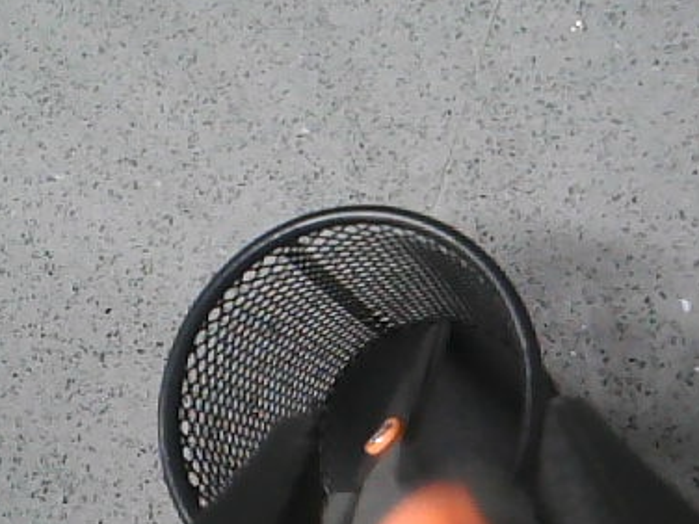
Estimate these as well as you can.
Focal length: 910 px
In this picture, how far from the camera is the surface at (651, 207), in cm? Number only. 30.2
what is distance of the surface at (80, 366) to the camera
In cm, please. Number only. 34.3
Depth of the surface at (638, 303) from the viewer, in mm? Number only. 292
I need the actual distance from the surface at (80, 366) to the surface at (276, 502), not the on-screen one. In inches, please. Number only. 10.5
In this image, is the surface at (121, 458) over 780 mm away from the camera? Nope
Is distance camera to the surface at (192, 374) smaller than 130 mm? Nope
